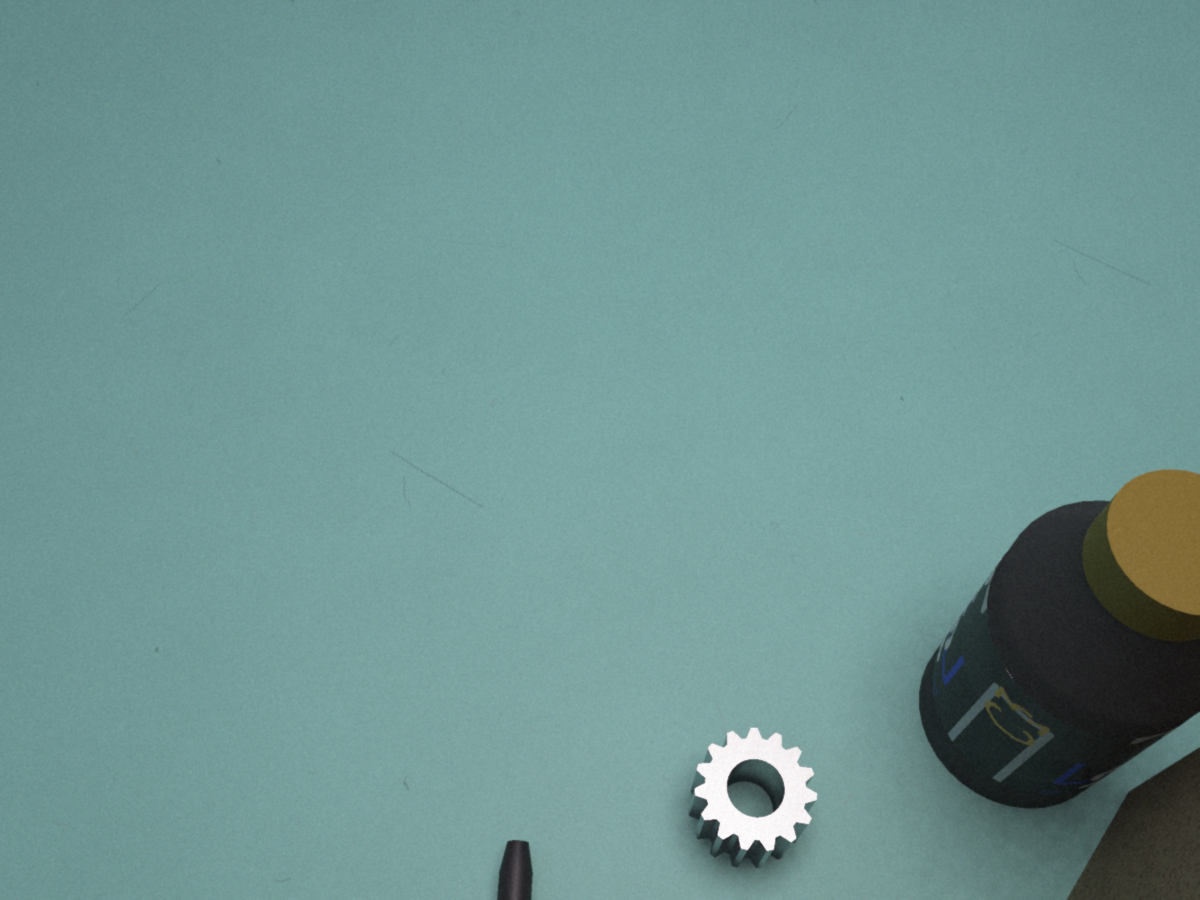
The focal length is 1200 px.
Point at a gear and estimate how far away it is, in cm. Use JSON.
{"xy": [763, 773], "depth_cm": 29.4}
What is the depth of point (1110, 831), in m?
0.29
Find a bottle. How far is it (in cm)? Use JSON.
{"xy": [1074, 647], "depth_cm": 23.7}
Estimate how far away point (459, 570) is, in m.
0.33
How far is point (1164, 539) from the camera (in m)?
0.22
